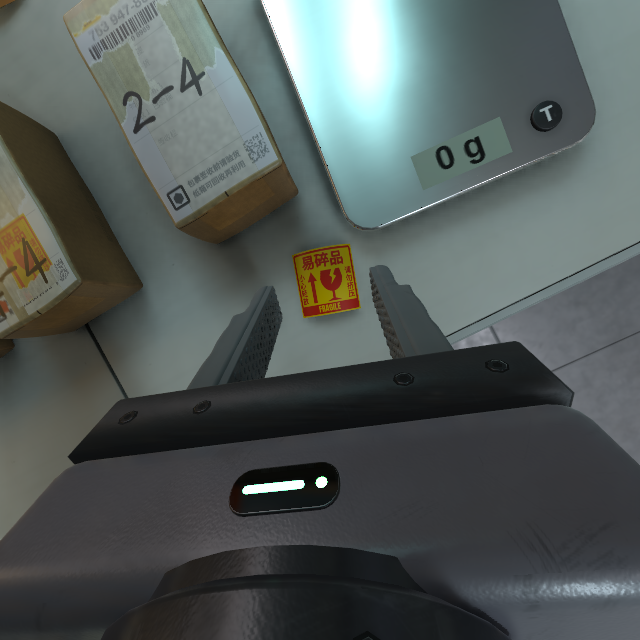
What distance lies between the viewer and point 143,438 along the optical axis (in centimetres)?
6.8

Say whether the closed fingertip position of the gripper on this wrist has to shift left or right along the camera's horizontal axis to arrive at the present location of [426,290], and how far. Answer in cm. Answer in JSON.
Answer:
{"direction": "right", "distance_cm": 7.8}

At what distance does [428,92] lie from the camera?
19.1 cm

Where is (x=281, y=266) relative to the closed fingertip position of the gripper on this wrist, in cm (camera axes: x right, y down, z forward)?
(-3.3, -2.5, 4.4)

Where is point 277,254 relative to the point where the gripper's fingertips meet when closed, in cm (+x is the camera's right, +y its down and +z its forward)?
(-3.6, -3.5, 4.3)

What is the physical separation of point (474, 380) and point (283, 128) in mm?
232

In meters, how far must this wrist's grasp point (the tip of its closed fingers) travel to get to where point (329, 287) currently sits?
0.033

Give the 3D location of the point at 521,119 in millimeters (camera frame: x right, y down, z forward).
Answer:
(130, -129, 187)

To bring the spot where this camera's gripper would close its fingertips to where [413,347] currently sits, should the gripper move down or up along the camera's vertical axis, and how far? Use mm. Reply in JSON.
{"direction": "down", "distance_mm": 26}

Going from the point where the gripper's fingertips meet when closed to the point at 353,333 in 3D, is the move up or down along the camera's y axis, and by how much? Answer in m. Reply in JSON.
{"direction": "down", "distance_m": 0.027}

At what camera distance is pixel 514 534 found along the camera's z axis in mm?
37

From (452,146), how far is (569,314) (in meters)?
1.125

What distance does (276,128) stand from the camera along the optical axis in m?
0.221

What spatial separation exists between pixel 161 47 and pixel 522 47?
0.221 m

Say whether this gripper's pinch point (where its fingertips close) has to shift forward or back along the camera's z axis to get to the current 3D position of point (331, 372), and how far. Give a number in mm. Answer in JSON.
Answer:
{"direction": "back", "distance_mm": 110}

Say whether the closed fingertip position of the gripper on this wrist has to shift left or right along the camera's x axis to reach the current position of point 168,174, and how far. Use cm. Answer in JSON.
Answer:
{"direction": "left", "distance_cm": 9.3}

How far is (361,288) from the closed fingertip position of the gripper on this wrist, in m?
0.049

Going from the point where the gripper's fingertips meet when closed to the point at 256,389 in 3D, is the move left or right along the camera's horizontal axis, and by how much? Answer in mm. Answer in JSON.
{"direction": "left", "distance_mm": 19}

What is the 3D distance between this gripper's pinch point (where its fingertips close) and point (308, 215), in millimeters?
75

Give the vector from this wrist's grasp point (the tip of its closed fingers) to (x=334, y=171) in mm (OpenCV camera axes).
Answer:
(8, -86, 17)
